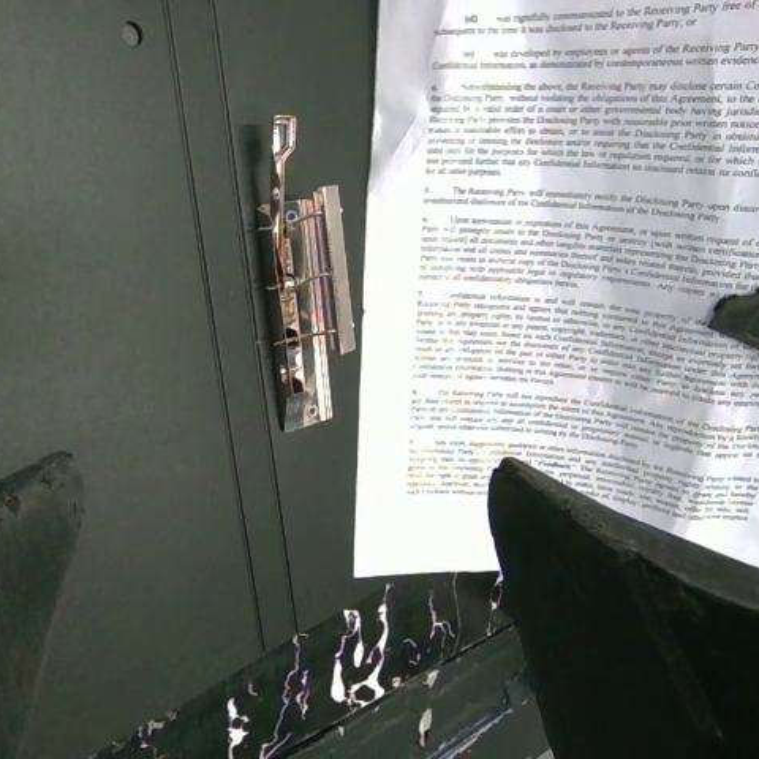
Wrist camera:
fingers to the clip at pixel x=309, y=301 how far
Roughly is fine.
about 15 centimeters
